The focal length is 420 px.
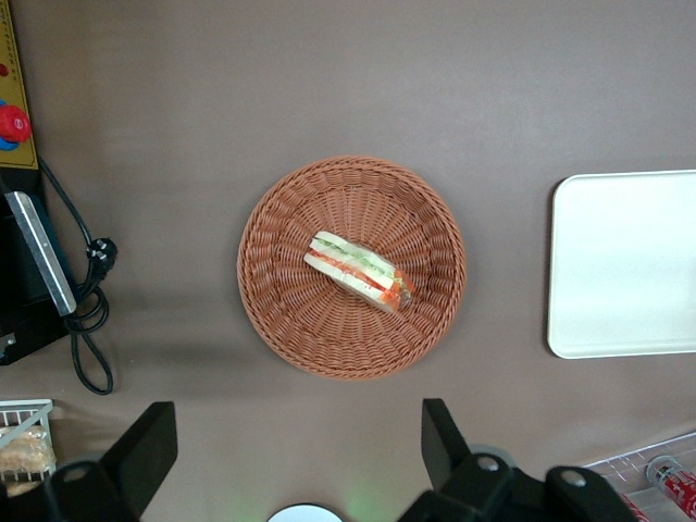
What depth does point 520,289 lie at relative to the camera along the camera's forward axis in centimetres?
60.4

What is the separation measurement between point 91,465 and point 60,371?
63.9 centimetres

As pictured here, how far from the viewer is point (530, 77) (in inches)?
21.76

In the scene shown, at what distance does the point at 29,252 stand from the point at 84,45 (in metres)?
0.28

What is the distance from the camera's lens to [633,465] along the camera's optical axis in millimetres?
656

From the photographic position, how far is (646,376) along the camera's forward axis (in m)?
0.63

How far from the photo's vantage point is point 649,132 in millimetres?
565

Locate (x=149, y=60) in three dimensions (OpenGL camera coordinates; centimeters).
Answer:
(-26.2, 26.8, -54.5)

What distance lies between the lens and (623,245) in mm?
589

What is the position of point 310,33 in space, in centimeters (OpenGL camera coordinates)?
(-5.2, 30.1, -54.1)

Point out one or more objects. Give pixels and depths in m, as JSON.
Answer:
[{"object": "cream tray", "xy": [620, 273], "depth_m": 0.597}, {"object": "round reddish-brown basket", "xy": [285, 327], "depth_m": 0.580}, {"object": "sandwich", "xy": [361, 273], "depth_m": 0.487}]

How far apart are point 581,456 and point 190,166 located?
2.374ft

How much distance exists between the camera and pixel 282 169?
22.47 inches

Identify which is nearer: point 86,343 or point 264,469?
point 86,343

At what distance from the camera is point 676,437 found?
648 millimetres

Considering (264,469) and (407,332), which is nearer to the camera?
(407,332)

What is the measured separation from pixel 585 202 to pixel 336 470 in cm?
53.7

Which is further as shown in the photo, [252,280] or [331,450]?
[331,450]
